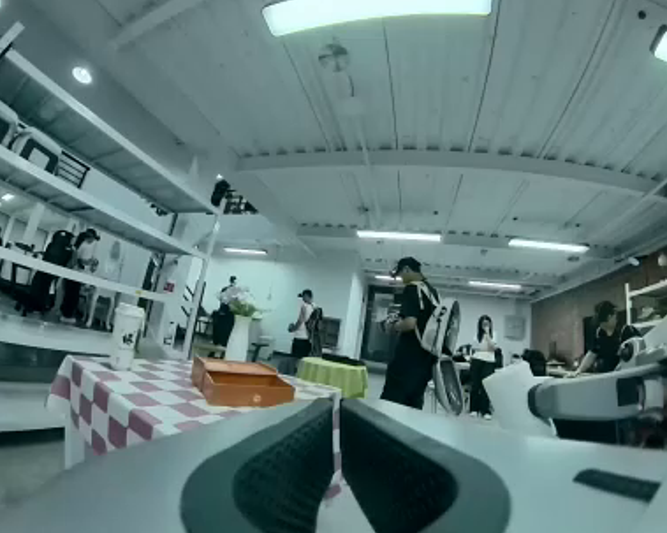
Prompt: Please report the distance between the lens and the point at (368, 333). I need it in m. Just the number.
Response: 5.03

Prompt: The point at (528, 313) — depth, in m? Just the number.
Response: 4.69

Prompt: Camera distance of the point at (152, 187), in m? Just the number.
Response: 1.88

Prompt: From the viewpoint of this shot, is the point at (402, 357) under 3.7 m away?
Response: yes

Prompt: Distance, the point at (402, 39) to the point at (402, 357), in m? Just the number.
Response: 2.28

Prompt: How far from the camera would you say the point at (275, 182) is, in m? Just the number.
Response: 3.56

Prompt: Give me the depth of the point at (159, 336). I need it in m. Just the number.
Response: 1.99

